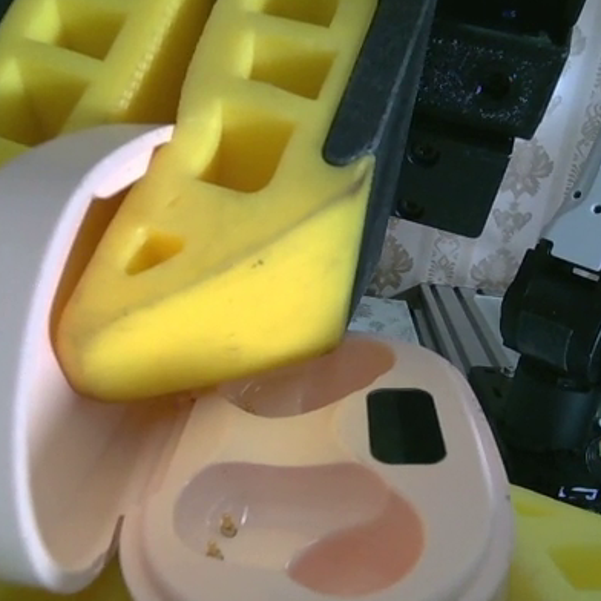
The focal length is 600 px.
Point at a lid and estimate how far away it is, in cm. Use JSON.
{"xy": [23, 465], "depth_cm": 4.3}
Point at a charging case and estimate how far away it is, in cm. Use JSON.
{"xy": [311, 508], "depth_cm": 6.3}
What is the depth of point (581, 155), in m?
0.68
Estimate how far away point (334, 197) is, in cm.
6.4
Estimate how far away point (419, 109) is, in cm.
11.6
